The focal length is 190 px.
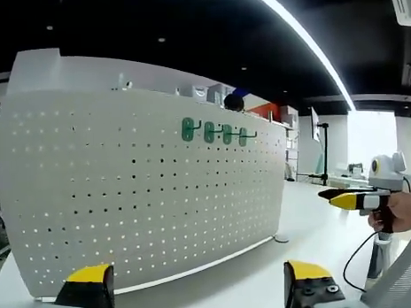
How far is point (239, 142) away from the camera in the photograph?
44.3cm

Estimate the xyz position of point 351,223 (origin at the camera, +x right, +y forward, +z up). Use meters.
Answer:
(0.691, 0.635, -0.293)

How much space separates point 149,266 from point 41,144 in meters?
0.30

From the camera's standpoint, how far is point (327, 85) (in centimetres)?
376.9

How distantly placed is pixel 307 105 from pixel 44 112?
5981 millimetres

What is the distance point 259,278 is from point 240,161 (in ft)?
0.93

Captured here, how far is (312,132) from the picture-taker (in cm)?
200.2

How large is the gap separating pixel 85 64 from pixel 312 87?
15.878 feet

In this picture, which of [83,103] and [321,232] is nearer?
[83,103]

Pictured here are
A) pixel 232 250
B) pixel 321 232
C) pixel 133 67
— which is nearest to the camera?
pixel 232 250

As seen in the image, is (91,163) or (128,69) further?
(128,69)

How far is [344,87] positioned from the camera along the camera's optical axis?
3222mm

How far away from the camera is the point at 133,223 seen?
291 mm

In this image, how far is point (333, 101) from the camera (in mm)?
4620

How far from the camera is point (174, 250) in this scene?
34.2cm

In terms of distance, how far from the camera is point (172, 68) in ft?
9.96

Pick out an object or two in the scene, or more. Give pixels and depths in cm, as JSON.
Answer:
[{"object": "perforated mounting plate", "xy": [133, 193], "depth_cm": 29.5}]

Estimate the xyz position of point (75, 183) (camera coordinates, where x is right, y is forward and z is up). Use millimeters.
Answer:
(-199, 233, -39)
